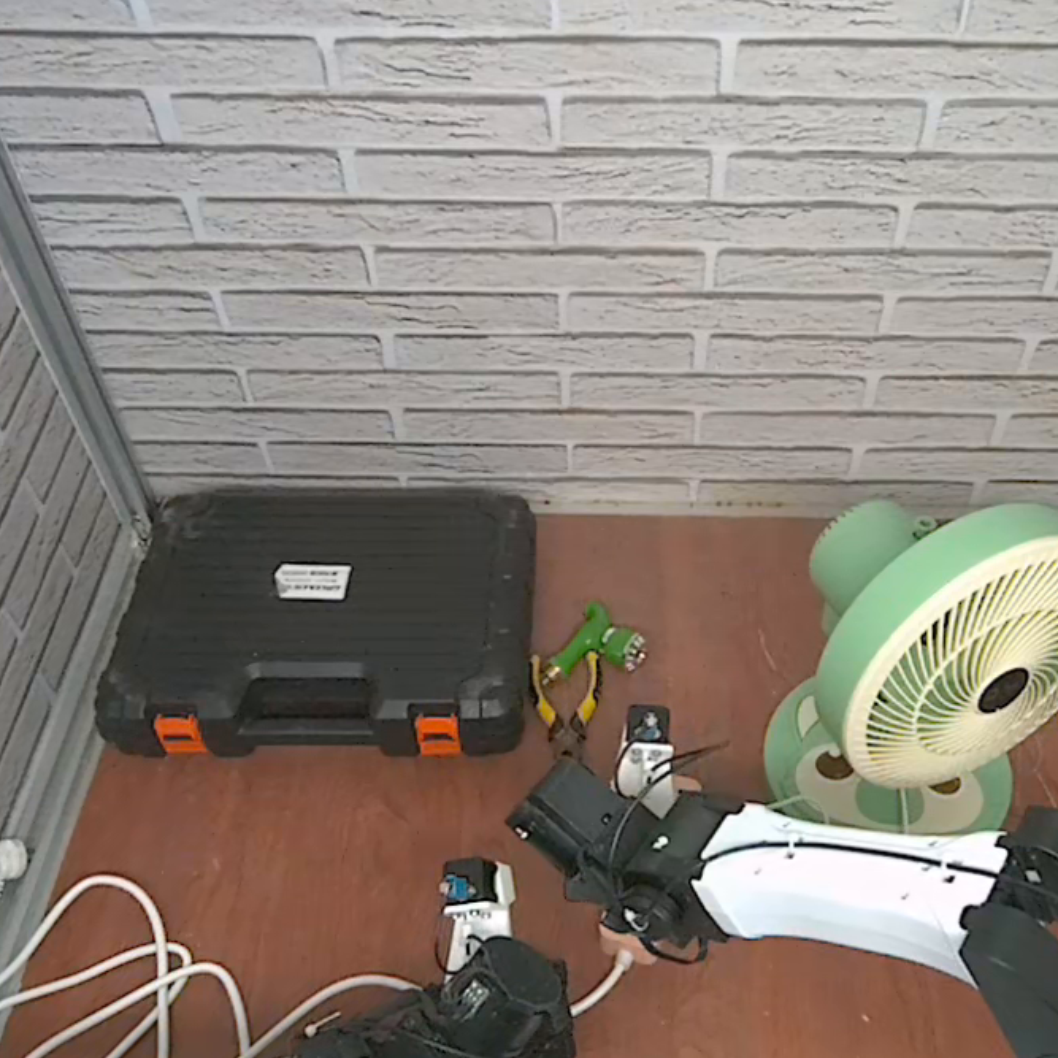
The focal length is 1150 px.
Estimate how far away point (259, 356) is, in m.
1.12
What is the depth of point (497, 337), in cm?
110.6
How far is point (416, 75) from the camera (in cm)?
90.6
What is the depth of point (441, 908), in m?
0.76
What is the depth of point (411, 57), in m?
0.90
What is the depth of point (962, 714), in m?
0.81
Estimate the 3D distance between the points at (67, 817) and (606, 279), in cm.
68.2
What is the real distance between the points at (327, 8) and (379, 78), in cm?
6.1
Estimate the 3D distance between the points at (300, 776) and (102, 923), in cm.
19.5
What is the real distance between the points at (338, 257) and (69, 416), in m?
0.32
